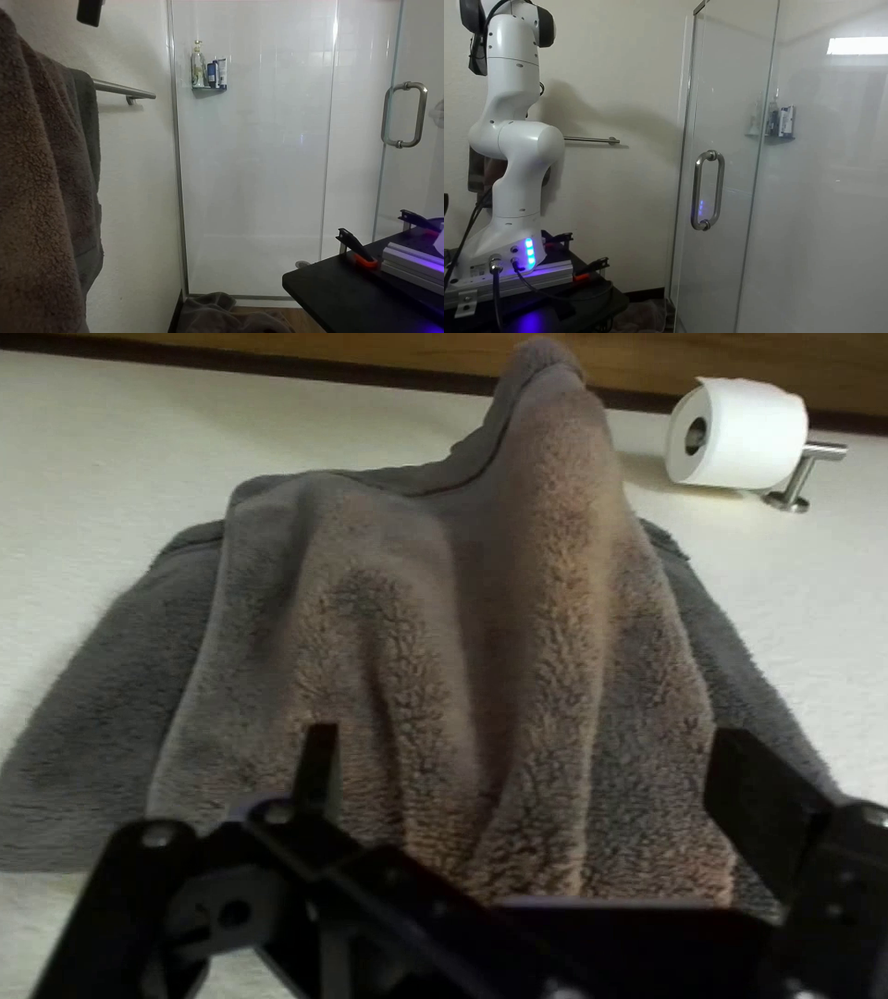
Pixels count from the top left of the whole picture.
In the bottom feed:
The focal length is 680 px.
What distance separates the toilet roll near <745, 434> from the camera?
A) 440 mm
B) 1537 mm
C) 822 mm
D) 2875 mm
C
Next: the surface at <36, 816> or the surface at <138, 704>, which is closer to the camera?
A) the surface at <36, 816>
B) the surface at <138, 704>
A
Tell me how far it is between the gray towel near <97, 729> and the brown towel near <402, 639>.
A) 120 mm
B) 48 mm
C) 76 mm
A
From where the camera sits, does the surface at <45, 605> lie nearer than the gray towel near <97, 729>?
A) No
B) Yes
A
